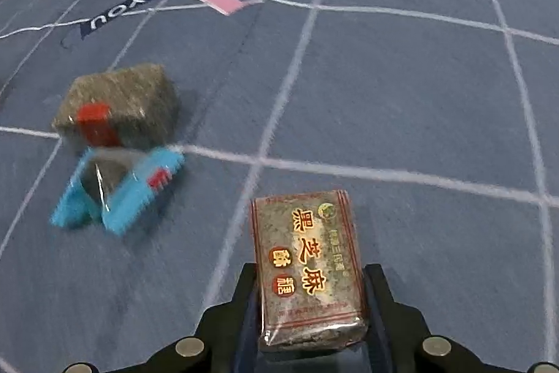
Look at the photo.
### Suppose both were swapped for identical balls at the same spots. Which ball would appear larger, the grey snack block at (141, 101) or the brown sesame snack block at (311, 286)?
the brown sesame snack block

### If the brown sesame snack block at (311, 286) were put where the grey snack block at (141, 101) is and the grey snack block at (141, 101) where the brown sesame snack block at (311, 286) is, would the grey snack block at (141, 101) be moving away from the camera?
no

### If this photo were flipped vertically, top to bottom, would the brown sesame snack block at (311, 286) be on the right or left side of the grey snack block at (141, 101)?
right

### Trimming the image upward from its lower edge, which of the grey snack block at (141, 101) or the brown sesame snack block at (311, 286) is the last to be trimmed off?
the grey snack block

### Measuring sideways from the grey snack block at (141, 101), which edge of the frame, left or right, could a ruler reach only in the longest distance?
right

